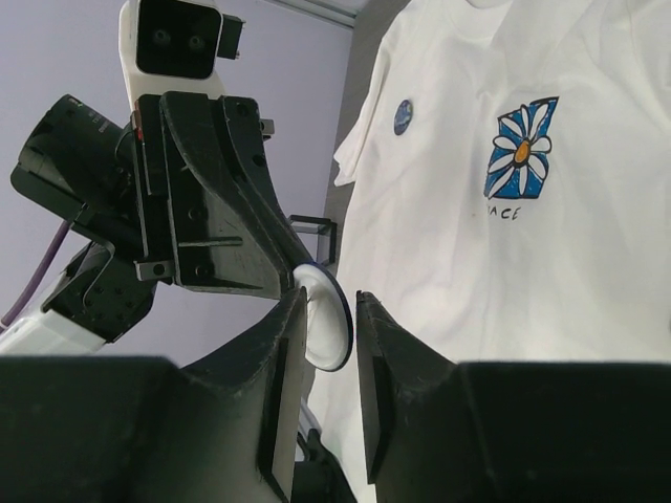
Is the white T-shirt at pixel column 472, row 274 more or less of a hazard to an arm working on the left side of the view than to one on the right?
Less.
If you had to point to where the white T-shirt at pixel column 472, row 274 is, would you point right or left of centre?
Right.
